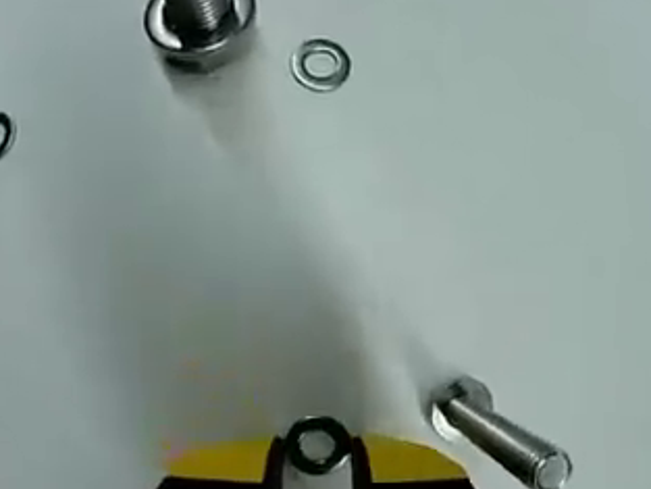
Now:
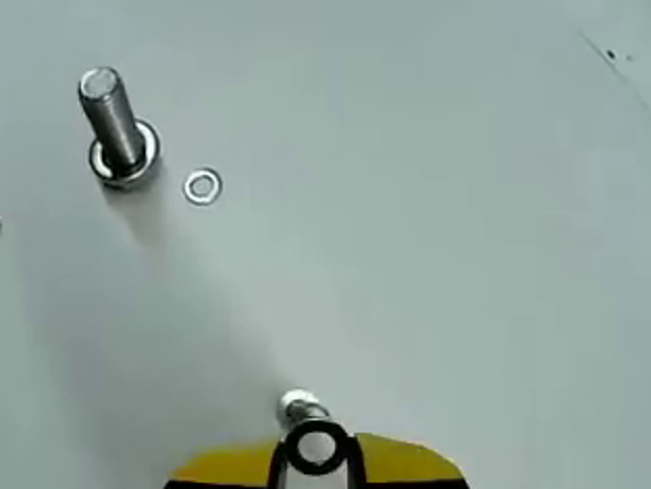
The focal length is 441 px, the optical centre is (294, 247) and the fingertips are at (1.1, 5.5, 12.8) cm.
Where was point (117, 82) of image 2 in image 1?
out of view
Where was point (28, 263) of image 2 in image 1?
[50, 175]
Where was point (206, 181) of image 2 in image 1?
[324, 57]
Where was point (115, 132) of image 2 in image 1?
out of view
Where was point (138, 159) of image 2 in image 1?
[222, 20]
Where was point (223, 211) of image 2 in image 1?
[351, 100]
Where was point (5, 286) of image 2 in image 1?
[15, 208]
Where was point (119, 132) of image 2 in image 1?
out of view
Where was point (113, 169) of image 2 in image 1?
[182, 37]
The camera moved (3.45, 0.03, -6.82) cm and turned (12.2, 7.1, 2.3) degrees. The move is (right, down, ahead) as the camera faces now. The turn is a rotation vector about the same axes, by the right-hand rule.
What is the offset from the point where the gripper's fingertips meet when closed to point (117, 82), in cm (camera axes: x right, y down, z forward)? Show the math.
In image 1: out of view, so can't triangulate
Depth by eye ≈ 15.6 cm
Right of the camera ≈ -7.0 cm
Down from the camera ≈ -6.6 cm
Offset = (right, down, depth) − fingertips = (-7.0, -6.6, 15.6) − (1.1, 5.5, 12.8) = (-8.1, -12.1, 2.8) cm
If I closed now, would that point be between the fingertips? no
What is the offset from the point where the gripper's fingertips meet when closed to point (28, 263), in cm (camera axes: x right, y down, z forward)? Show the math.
In image 1: (50, 175)
Lens distortion: too large to triangulate
Depth by eye ≈ 19.5 cm
Right of the camera ≈ -13.6 cm
Down from the camera ≈ 0.8 cm
Offset = (right, down, depth) − fingertips = (-13.6, 0.8, 19.5) − (1.1, 5.5, 12.8) = (-14.7, -4.7, 6.7) cm
If I closed now, would that point be between the fingertips? no
